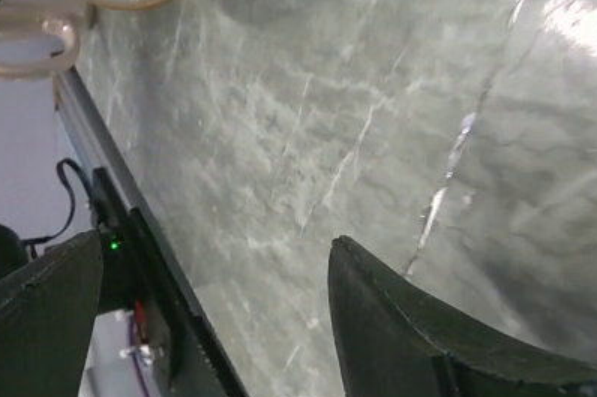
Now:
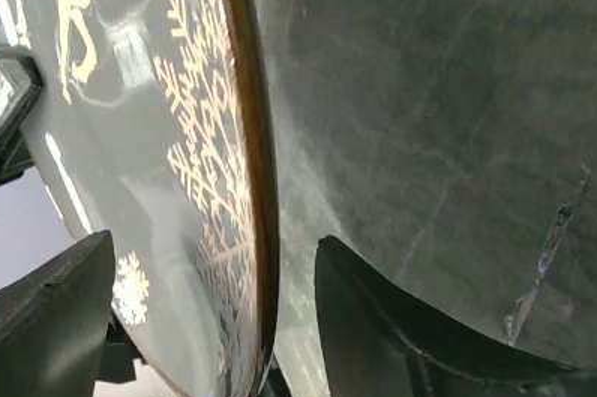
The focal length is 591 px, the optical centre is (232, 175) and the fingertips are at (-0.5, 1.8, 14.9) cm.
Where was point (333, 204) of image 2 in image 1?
[264, 145]
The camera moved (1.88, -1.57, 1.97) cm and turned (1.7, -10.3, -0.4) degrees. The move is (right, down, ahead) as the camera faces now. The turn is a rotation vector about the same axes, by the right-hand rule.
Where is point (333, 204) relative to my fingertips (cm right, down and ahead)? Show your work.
Match in image 1: (264, 145)
Lens distortion: small
Without the rotation = (264, 145) rotated by (-1.7, 10.3, 0.4) degrees = (373, 163)
Disparity in y = 163 - 204 = -41 px
Pixels from centre = 163 - 175 = -12 px
Depth = (focal length · move down - pixels from centre · move ahead) / disparity = (591 · (-1.57) - (-12) · 1.97) / (-41) = (-927.87 - (-23.64)) / (-41) = -904.23 / (-41) = 22.1 cm
Right of the camera = (x - centre x) · depth / focal length = (333 - 232) · 22.1 / 591 = 3.8 cm
Down from the camera = (y - centre y) · depth / focal length = (204 - 175) · 22.1 / 591 = 1.1 cm
Offset = (right, down, depth) - fingertips = (3.8, 1.1, 22.1) - (-0.5, 1.8, 14.9) = (4.3, -0.7, 7.2) cm
Between the fingers? no
